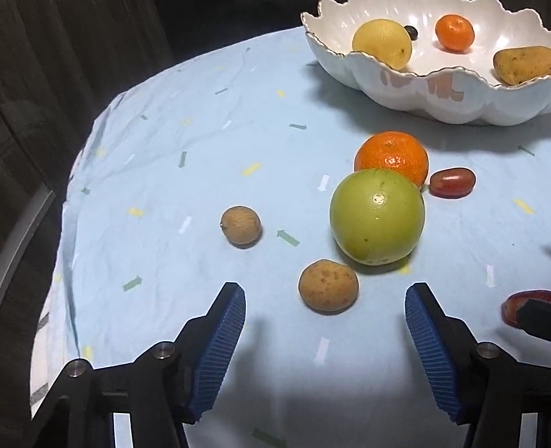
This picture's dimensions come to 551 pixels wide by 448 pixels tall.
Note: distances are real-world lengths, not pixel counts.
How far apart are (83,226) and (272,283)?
166 mm

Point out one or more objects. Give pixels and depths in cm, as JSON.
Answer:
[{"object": "white scalloped bowl", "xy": [510, 102], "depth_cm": 15.4}, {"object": "mango", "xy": [528, 64], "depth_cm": 19.6}, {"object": "green apple", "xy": [377, 216], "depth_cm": 13.7}, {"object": "yellow lemon", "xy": [382, 42], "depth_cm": 23.6}, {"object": "round table", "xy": [162, 143], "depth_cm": 27.6}]

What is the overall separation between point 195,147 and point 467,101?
8.36 inches

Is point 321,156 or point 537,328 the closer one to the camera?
point 537,328

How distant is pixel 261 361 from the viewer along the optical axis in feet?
0.467

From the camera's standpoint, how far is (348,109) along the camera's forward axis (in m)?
0.258

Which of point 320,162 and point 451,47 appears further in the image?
point 451,47

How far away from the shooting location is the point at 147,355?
8.0 centimetres

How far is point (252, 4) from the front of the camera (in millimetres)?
511

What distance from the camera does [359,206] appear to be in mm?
140

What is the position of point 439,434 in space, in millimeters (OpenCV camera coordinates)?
(65, 91, 101)

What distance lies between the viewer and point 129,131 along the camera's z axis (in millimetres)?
307

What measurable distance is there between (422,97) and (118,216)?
23.4 centimetres

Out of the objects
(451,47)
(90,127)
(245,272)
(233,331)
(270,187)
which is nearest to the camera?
(233,331)

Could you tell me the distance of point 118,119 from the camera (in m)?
0.331

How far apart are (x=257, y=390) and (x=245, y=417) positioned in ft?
0.046

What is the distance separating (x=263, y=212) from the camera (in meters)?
0.202

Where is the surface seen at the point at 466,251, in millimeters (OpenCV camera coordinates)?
(104, 17, 153)
